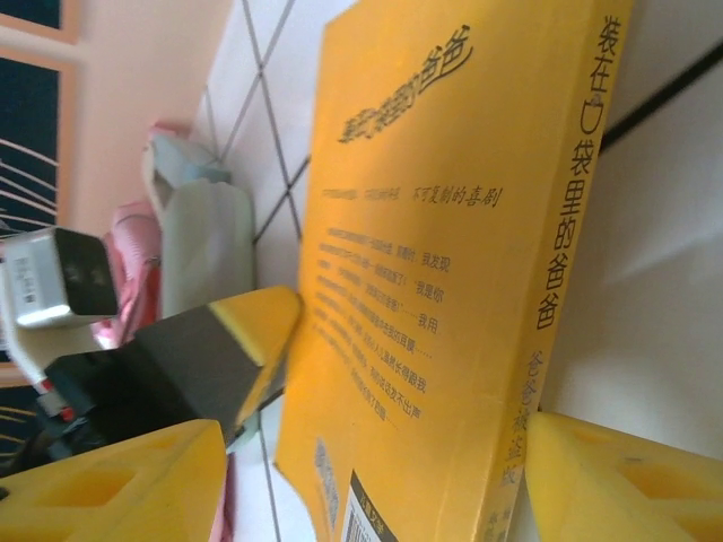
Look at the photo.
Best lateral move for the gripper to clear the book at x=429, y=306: left.
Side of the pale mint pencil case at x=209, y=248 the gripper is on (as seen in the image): right
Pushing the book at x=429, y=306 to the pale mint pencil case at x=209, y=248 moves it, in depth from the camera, farther
